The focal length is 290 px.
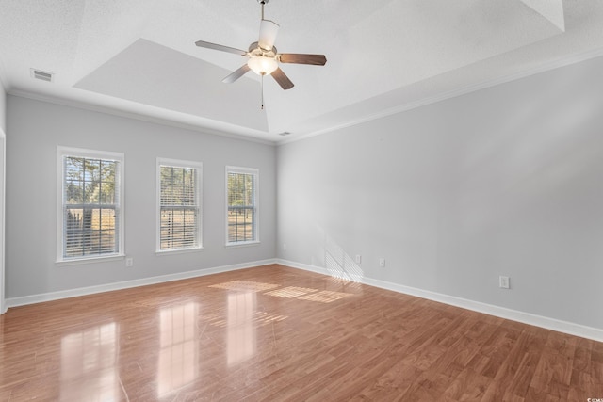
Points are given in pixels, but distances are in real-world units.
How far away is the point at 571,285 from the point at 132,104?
595 centimetres

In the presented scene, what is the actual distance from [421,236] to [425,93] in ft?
6.59

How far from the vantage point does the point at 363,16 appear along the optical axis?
3057 mm

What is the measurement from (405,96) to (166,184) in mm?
4197

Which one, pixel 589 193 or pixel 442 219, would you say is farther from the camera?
pixel 442 219

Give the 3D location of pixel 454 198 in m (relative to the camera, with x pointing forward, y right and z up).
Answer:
(3.87, 2.05, 0.04)

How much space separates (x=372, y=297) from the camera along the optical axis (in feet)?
13.7

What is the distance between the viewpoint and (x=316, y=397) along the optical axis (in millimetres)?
1969

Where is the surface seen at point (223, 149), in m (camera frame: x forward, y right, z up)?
(5.86, -1.58, 1.05)

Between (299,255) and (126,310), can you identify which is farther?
(299,255)

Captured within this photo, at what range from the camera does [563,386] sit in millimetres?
2113

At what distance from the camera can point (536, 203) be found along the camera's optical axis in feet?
10.6

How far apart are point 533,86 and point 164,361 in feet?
15.5

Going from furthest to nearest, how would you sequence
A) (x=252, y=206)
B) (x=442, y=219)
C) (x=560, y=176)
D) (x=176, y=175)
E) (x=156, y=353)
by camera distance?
(x=252, y=206), (x=176, y=175), (x=442, y=219), (x=560, y=176), (x=156, y=353)

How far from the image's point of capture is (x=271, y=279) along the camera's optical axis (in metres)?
5.21

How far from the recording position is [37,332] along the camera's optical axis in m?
2.99

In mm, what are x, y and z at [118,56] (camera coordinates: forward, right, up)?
(3648, -2317, 1823)

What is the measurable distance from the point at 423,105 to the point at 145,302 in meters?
4.80

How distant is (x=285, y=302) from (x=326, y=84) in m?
3.13

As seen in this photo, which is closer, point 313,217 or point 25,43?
point 25,43

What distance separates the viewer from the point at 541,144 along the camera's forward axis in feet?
10.5

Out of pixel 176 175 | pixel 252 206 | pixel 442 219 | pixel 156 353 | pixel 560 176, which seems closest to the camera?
pixel 156 353

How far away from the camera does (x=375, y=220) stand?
4.80 metres
